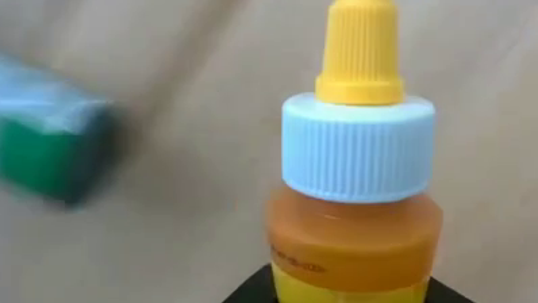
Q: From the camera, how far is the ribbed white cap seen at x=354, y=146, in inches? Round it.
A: The ribbed white cap seen at x=354, y=146 sits about 3 inches away.
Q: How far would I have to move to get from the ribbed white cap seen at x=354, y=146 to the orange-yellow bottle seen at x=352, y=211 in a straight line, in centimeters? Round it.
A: About 1 centimeter, straight-line.
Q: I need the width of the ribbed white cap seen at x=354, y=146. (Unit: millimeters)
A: Close to 16 millimeters.
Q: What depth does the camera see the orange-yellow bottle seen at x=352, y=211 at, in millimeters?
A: About 76 millimeters.
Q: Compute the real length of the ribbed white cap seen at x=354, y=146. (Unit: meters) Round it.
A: 0.03 meters, roughly.
